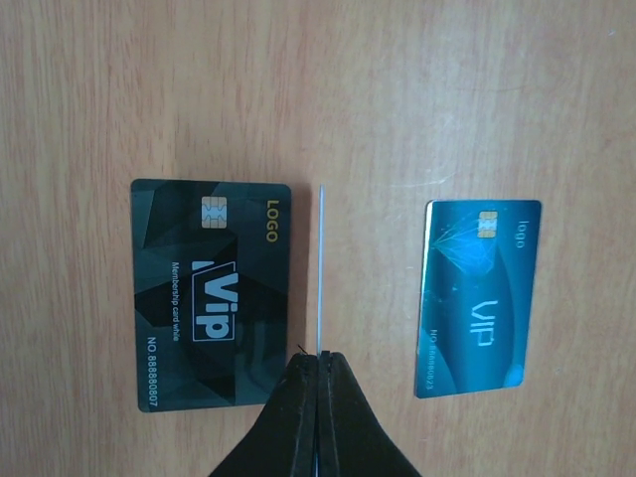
Looking at the black card, how wide is it in millimeters? Number only.
53

The black card: how long in millimeters? Number only.
84

